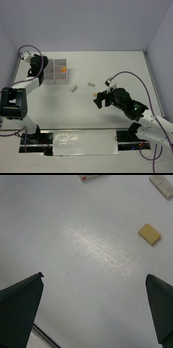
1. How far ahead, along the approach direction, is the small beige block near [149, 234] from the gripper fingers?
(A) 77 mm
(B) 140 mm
B
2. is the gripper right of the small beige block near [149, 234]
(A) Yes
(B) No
B
